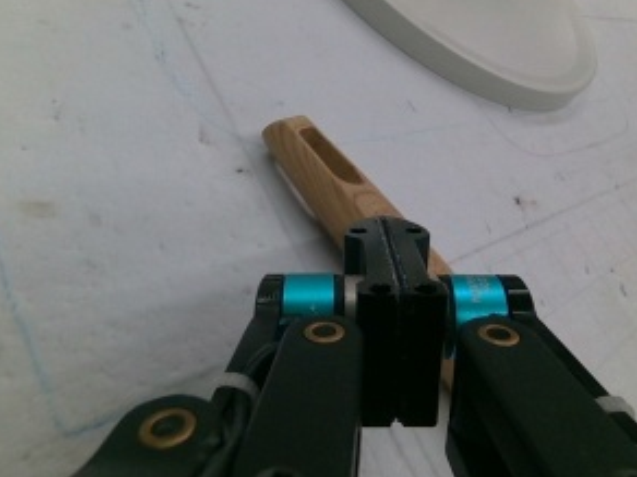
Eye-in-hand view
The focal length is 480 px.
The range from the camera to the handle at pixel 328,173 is 4.8 in.
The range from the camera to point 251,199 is 5.2 in.
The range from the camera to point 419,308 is 3.0 in.
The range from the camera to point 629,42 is 14.5 in.
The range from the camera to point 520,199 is 7.5 in.
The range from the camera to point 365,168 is 6.2 in.
